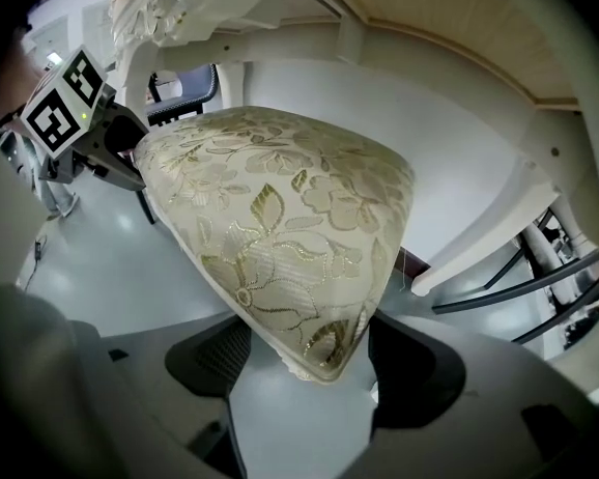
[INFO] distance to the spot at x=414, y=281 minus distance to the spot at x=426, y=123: 7.8 in
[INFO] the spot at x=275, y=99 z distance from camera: 17.1 in
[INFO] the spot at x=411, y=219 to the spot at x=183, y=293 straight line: 28.4 in
